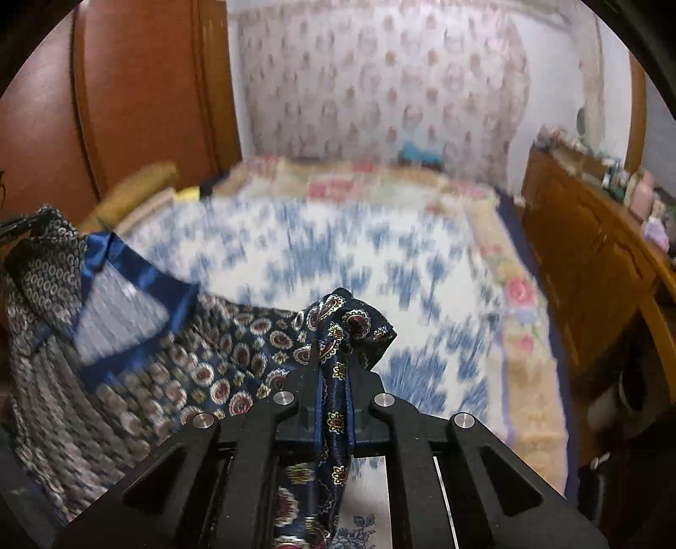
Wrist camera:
What's farther from the viewpoint: pixel x=371, y=284 or pixel x=328, y=176?
A: pixel x=371, y=284 B: pixel x=328, y=176
Answer: B
What's farther from the viewpoint: pixel x=333, y=191 or pixel x=391, y=402?
A: pixel x=391, y=402 B: pixel x=333, y=191
Answer: B
What's farther from the viewpoint: pixel x=349, y=245 or pixel x=306, y=389?
A: pixel x=349, y=245 B: pixel x=306, y=389
Answer: A
